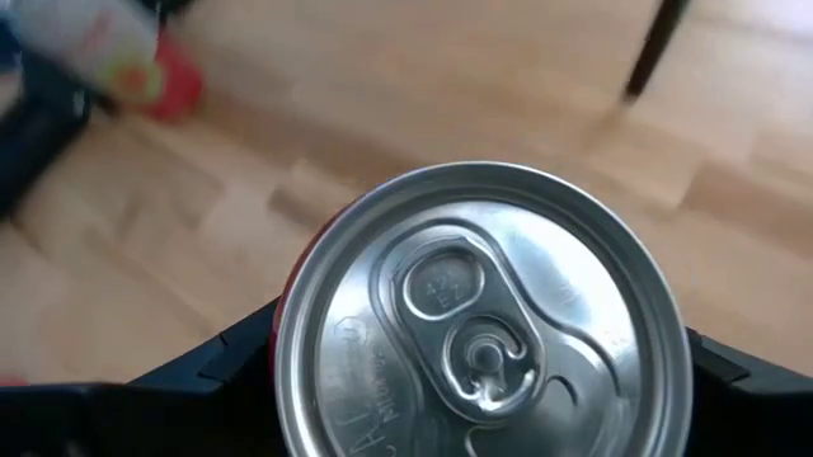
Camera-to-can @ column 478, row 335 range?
In camera coordinates, the can @ column 478, row 335 has a depth of 6.4 cm.

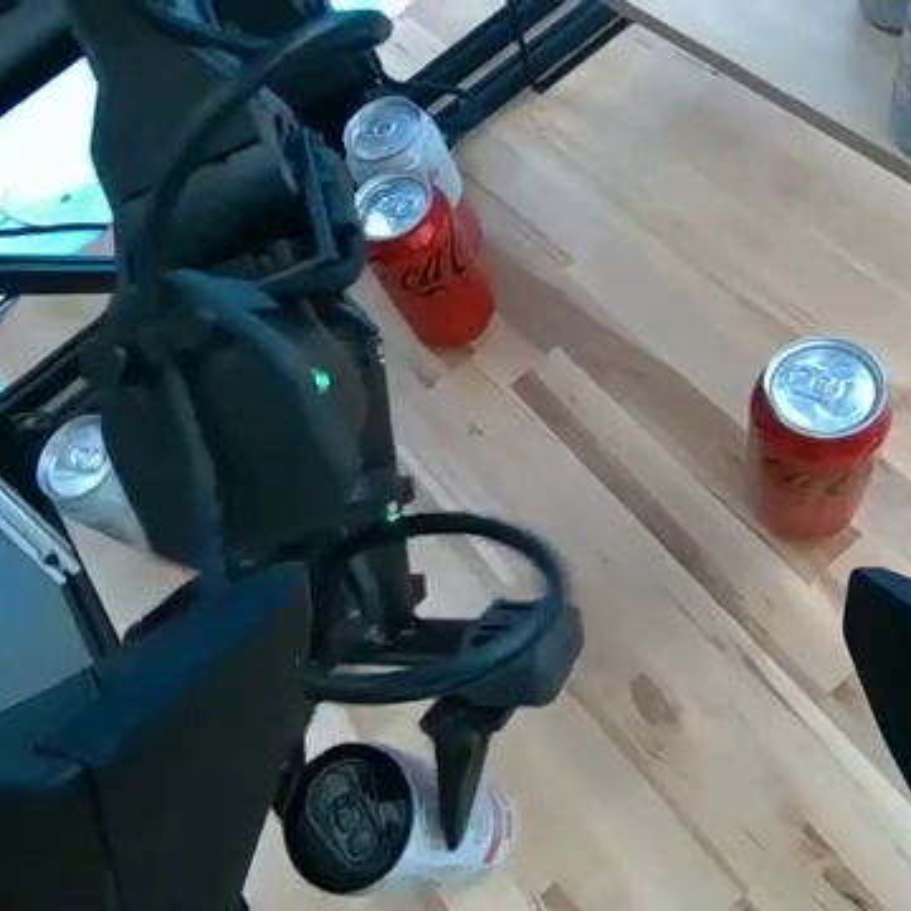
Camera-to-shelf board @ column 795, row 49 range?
In camera coordinates, the shelf board has a depth of 43.8 cm.

